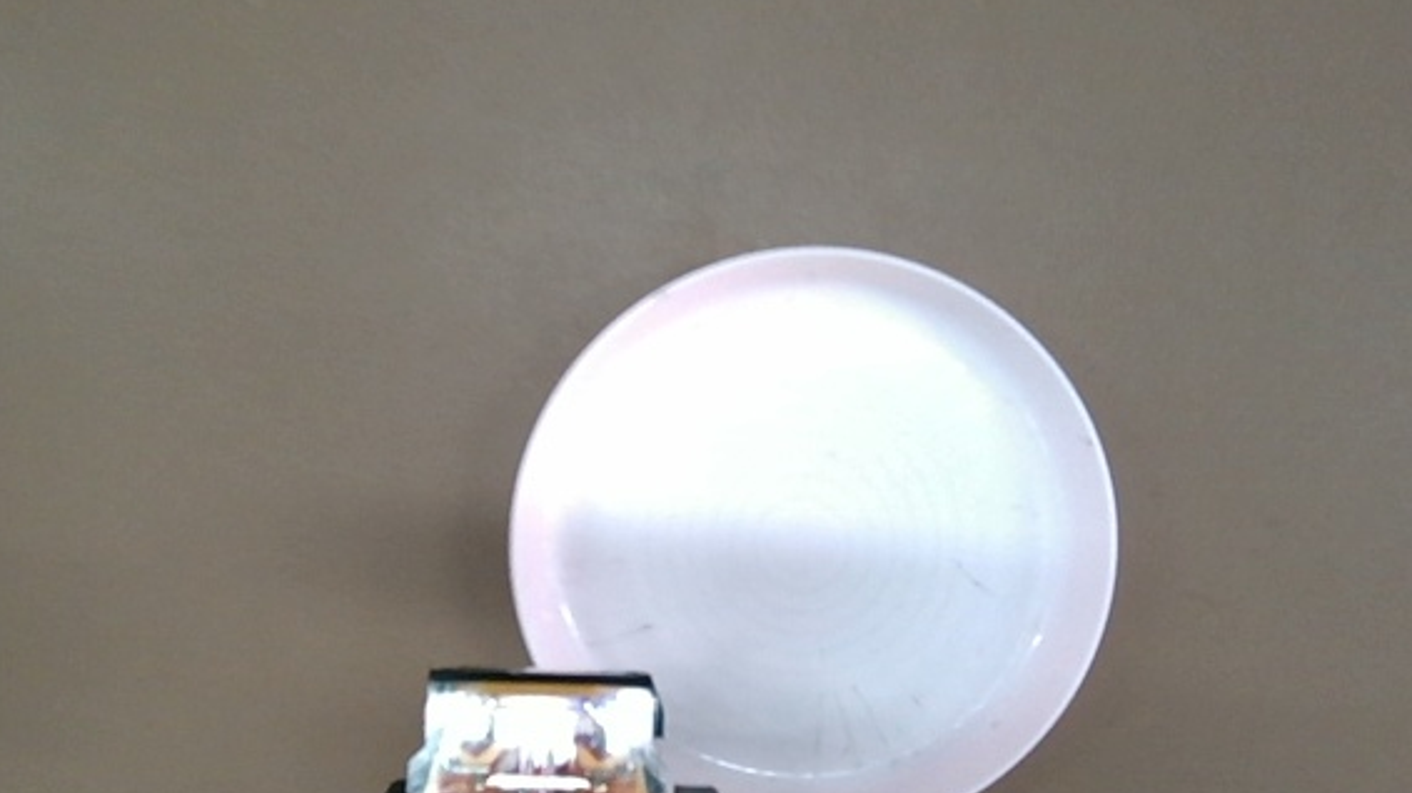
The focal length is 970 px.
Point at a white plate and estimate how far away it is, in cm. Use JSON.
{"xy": [812, 502], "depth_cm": 30.6}
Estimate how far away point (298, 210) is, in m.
0.317
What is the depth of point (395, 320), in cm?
31.8
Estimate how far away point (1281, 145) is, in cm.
29.1
